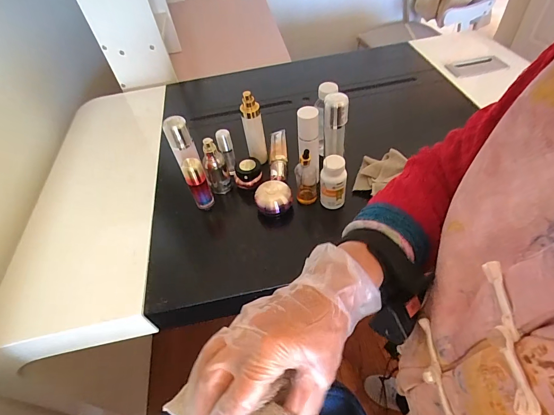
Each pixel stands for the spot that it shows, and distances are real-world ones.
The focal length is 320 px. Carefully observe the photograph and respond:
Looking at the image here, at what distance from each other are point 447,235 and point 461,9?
1910 mm

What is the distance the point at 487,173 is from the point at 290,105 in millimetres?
778

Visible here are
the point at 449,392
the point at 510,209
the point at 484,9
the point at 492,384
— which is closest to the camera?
the point at 492,384

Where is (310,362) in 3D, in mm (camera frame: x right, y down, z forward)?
(23, 108, 226)

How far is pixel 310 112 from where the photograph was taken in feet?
1.963

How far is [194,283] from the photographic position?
70.3 cm

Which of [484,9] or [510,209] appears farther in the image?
[484,9]

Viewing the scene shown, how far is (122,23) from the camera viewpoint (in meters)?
0.916

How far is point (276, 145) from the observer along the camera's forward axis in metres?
0.778

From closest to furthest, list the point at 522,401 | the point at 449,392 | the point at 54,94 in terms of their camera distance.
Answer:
1. the point at 522,401
2. the point at 449,392
3. the point at 54,94

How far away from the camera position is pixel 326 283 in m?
0.257

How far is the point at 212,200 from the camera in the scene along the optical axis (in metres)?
0.705

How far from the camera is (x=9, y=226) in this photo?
48.95 inches

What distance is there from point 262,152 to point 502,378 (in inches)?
26.59

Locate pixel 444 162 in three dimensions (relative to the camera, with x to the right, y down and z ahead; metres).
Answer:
(0.166, -0.044, 0.315)

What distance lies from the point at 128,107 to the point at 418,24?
2080mm

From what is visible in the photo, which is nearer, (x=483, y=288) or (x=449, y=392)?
(x=483, y=288)

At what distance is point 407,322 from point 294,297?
0.109 m

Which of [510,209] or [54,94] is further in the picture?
[54,94]

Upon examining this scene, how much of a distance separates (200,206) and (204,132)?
33.7 centimetres

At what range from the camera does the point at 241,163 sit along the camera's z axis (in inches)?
27.74

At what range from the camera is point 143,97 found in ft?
3.539

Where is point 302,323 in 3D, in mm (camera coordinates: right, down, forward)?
(19, 83, 232)
